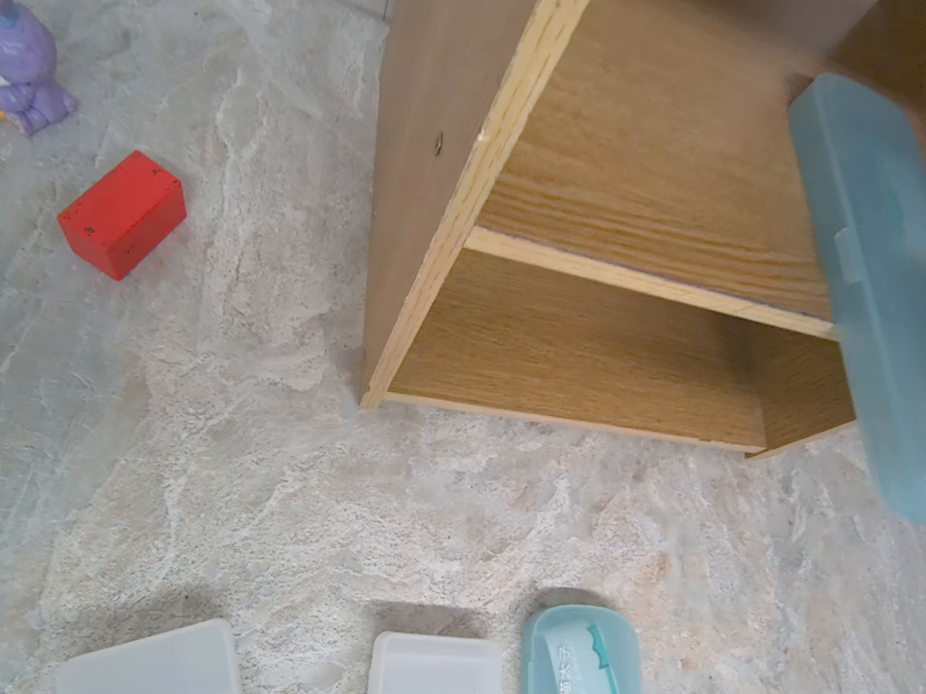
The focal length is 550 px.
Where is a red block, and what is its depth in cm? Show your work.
Pixel: (125, 214)
Edge pixels: (80, 256), (167, 172)
Apparent size = √((167 − 80)² + (256 − 172)²) = 121 px
Actual size ≈ 6.1 cm
Distance = focal length × actual size ÷ apparent size = 550 × 6.1 ÷ 121 = 27.7 cm
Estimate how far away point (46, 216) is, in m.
0.296
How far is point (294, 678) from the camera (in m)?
0.277
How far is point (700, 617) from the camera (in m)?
0.378
